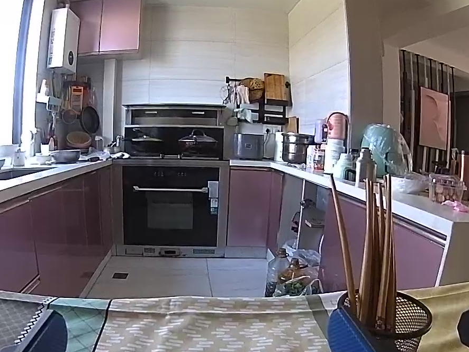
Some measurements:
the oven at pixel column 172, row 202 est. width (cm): 83
